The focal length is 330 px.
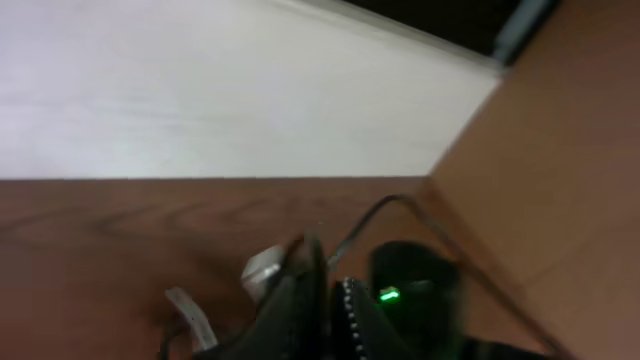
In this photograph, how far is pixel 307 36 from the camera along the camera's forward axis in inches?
20.74

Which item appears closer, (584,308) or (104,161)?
(104,161)

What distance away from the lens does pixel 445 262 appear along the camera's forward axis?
24.0 centimetres

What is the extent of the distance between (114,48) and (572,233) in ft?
3.10

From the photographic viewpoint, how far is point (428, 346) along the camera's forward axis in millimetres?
234

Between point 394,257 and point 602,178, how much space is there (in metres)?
0.70

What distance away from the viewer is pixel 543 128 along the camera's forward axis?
0.78 metres

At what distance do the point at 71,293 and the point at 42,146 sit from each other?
0.22 metres

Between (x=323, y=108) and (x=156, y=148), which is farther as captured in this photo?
(x=323, y=108)

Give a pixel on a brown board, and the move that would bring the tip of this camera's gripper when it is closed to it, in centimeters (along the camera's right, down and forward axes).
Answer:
(560, 180), offset (55.6, -3.3, 65.6)

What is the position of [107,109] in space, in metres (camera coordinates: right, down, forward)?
(-0.315, -0.104, 0.472)

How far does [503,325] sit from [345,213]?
1.385 feet

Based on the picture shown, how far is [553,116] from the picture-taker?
762 mm

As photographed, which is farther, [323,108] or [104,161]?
[323,108]

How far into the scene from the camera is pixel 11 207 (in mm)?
456

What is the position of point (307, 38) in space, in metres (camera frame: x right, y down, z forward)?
(-0.025, -0.232, 0.530)

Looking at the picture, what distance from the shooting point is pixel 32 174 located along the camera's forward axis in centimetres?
49.3

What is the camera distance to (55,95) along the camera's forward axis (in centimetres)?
43.1
